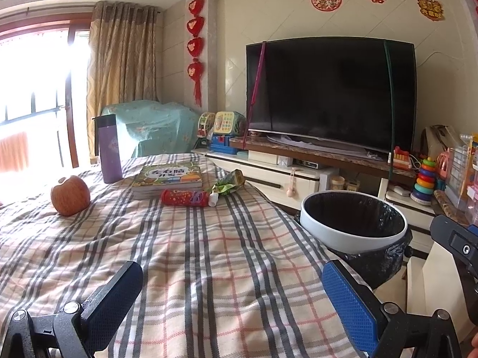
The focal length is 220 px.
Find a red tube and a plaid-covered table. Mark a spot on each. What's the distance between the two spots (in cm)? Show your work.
Red tube: pixel (184, 198), depth ≈ 41.3 cm
Plaid-covered table: pixel (206, 268), depth ≈ 26.0 cm
Difference in the image plane ≈ 10.4 cm
Depth difference = 41.3 - 26.0 = 15.3 cm
Straight-line distance = √(difference in the image plane² + depth difference²) = √(10.4² + 15.3²) = 18.5 cm
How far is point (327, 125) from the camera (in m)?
1.254
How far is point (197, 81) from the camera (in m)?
1.940
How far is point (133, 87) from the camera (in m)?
2.261
